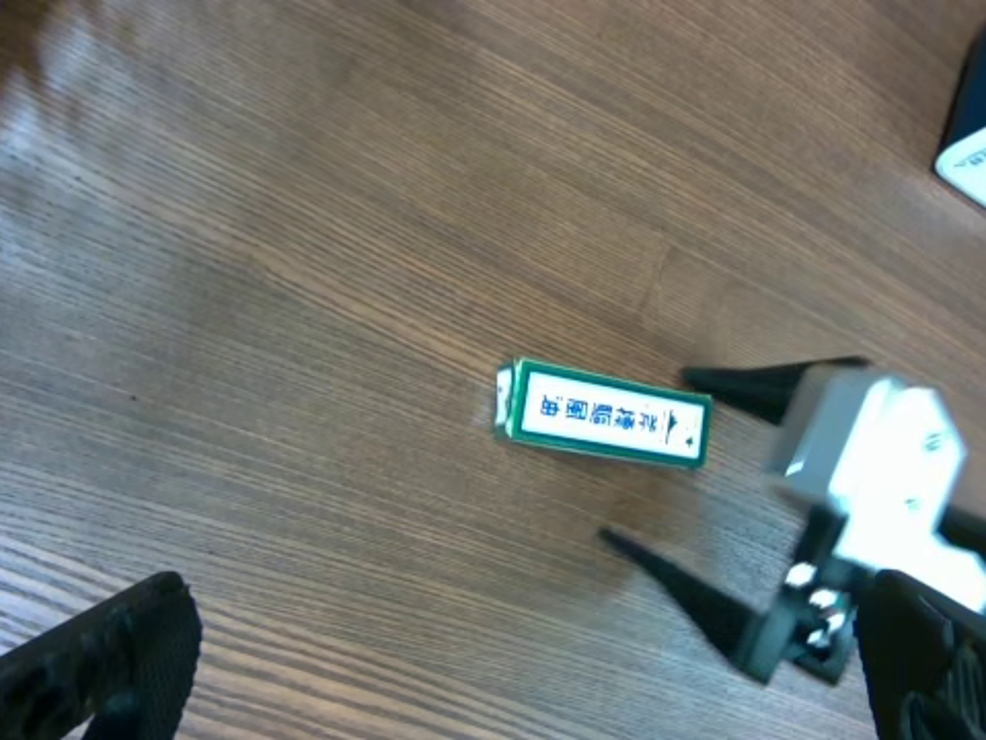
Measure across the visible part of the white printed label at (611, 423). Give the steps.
True size ≈ 2.3 cm
Edge pixels: (608, 444), (618, 390)
Apparent size = √((618 - 608)² + (444 - 390)²) = 55 px
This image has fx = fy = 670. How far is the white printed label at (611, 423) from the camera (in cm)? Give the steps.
Depth = focal length · true size / apparent size = 670 · 2.3 / 55 = 28.0 cm
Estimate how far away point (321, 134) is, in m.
0.272
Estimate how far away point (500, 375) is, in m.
0.289
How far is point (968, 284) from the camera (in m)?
0.391
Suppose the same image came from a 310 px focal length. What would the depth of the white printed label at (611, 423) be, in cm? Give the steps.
Depth = focal length · true size / apparent size = 310 · 2.3 / 55 = 13.0 cm
